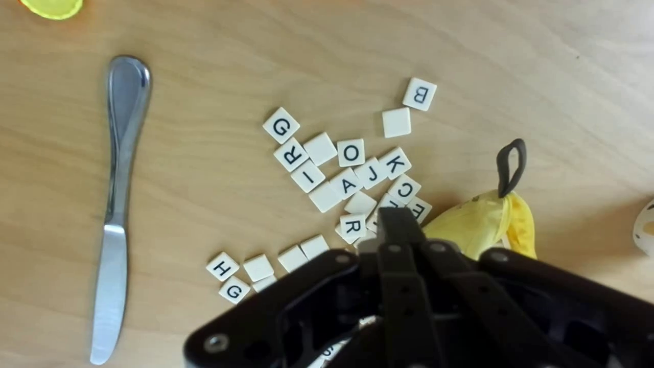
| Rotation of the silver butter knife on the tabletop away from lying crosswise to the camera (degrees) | 75 |
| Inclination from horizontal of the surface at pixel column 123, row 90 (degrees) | 1 |
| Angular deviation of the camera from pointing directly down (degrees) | 21 |
